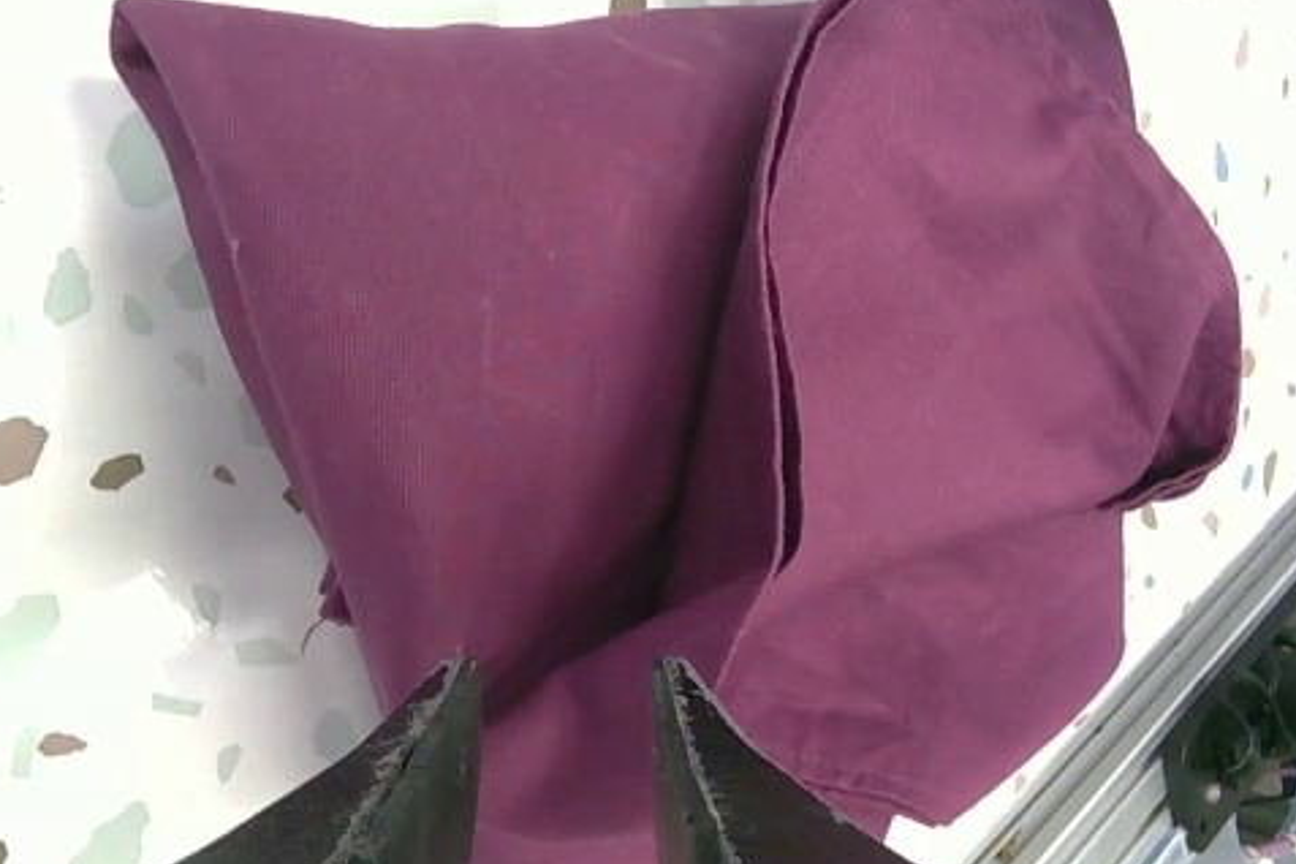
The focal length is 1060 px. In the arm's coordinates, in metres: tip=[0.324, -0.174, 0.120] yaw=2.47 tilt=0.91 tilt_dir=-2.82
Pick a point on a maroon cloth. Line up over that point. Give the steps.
Maroon cloth: at (762, 343)
Going straight down, the gripper lands at: (445, 618)
Error right in the image: about 0.062 m
Error up in the image: about 0.047 m
Image right, in the arm's axes = (cos(yaw), sin(yaw)) = (cos(2.47), sin(2.47)) = (-0.783, 0.622)
Image up, in the arm's axes = (-sin(yaw), cos(yaw)) = (-0.622, -0.783)
Move = error right * image right + error up * image up = 0.062 * (-0.783, 0.622) + 0.047 * (-0.622, -0.783) = (-0.078, 0.002) m
Goal = tip + move = (0.324, -0.174) + (-0.078, 0.002) = (0.246, -0.172) m
Distance to move = sqrt((-0.078)^2 + 0.002^2) = 0.078 m
Lined up before the move (within 0.02 m)? 0.078 >= 0.02, so no
